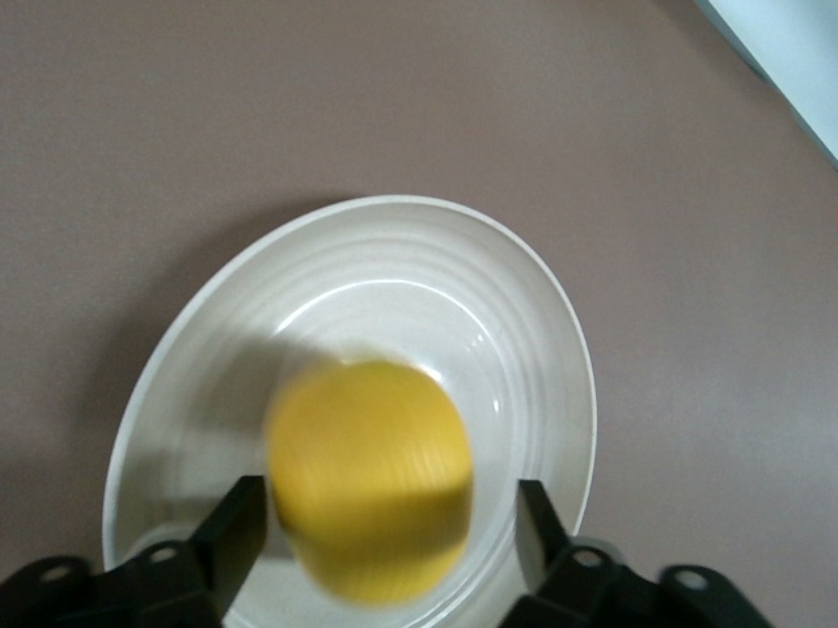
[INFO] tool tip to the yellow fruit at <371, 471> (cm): 4
